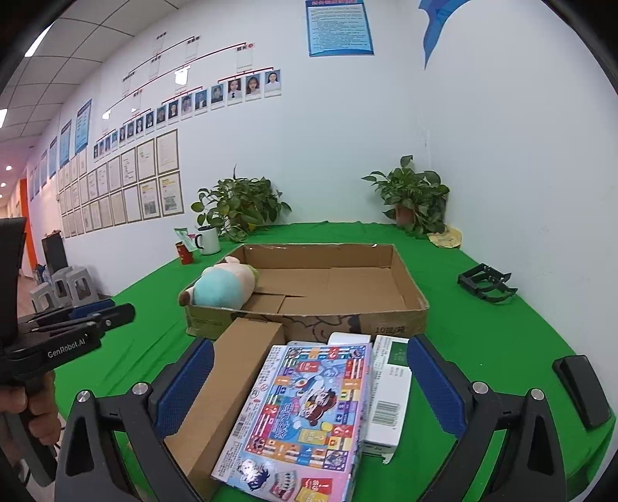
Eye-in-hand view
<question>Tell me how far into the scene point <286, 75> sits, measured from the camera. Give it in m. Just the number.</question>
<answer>1.22</answer>
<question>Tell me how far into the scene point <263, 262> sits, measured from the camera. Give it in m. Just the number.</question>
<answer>0.66</answer>
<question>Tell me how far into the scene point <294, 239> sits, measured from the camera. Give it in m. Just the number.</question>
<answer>1.05</answer>
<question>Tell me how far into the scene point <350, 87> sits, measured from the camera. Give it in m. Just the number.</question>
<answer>1.19</answer>
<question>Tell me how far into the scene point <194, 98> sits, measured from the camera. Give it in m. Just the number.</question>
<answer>1.36</answer>
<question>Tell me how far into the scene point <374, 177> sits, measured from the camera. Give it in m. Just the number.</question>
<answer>1.34</answer>
